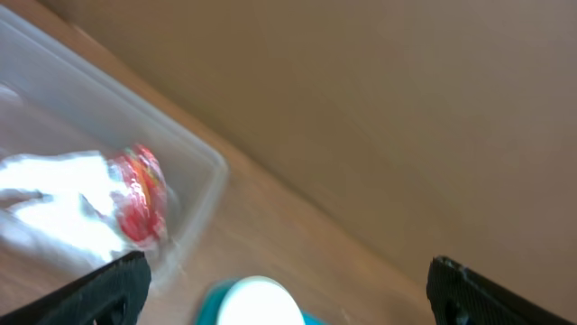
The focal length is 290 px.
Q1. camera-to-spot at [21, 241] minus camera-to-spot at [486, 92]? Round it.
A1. -4 in

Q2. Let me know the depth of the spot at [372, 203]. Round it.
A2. 22 in

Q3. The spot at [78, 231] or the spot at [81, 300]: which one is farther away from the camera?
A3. the spot at [78, 231]

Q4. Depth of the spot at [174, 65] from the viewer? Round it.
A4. 19 in

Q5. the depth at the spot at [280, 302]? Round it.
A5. 15 in

